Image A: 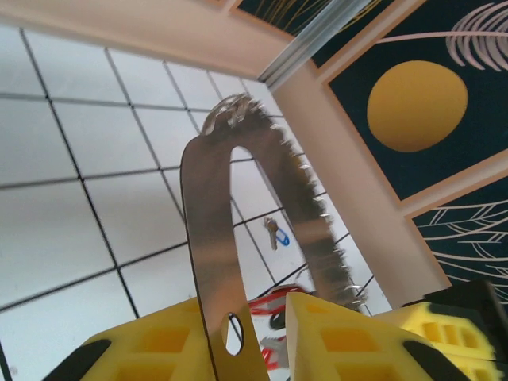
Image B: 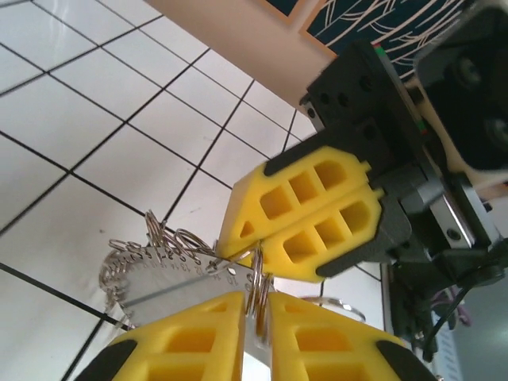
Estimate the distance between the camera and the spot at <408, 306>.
Approximately 42.8 centimetres
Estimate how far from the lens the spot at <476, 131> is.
Approximately 9.6 centimetres
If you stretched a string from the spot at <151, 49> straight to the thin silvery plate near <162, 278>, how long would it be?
Approximately 45.7 centimetres
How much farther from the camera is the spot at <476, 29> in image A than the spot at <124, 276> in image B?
40.8 centimetres
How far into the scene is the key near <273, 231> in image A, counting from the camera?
Approximately 49.2 centimetres
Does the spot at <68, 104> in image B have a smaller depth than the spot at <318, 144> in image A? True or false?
True
